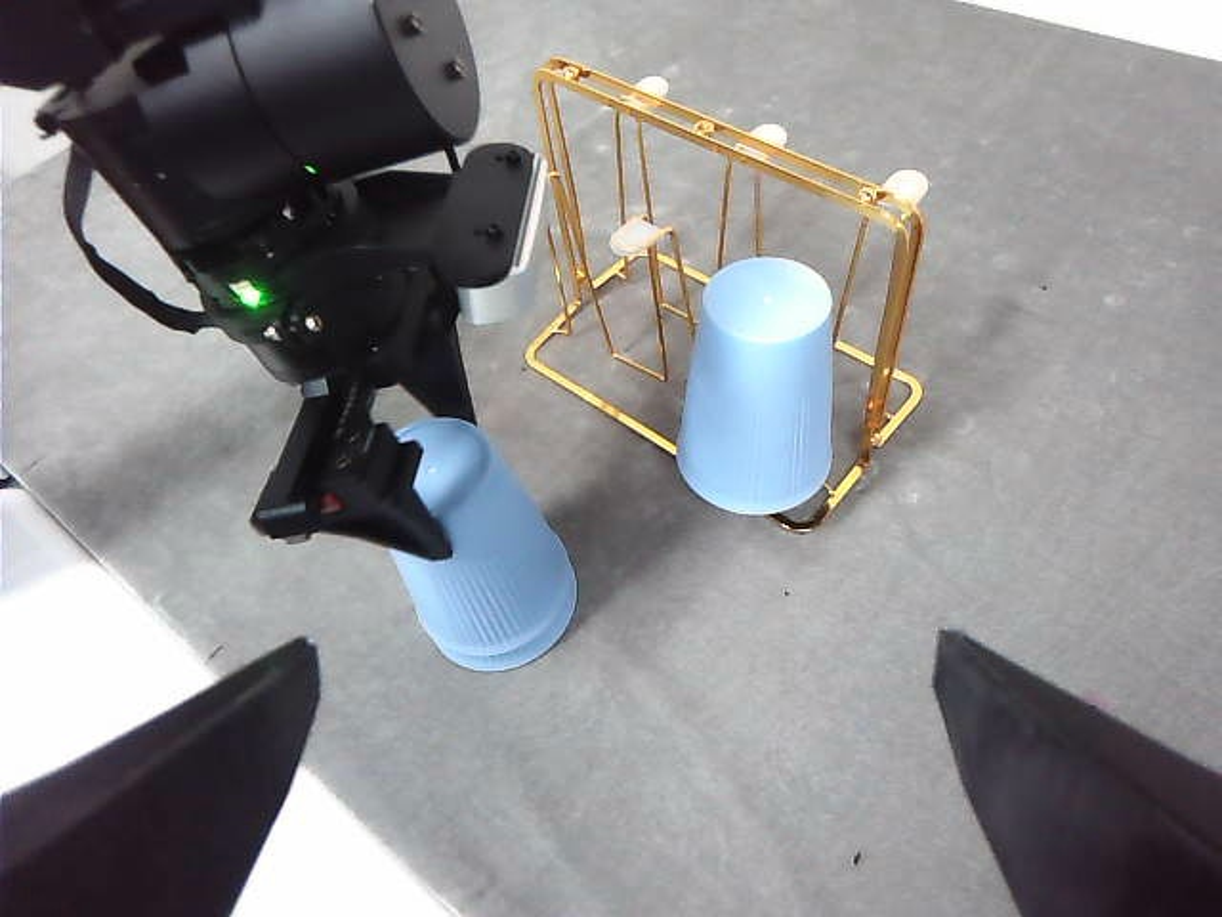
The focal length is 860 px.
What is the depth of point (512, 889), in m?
0.387
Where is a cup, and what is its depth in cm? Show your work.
Pixel: (757, 402)
Edge pixels: (752, 514), (759, 258)
Apparent span = sqrt((759 - 752)**2 + (514 - 258)**2) = 256 px
Real span ~ 12.3 cm
Distance from the camera = focal length * real span / apparent span = 860 * 12.3 / 256 = 41.3 cm
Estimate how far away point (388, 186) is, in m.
0.284
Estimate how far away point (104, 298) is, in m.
0.663
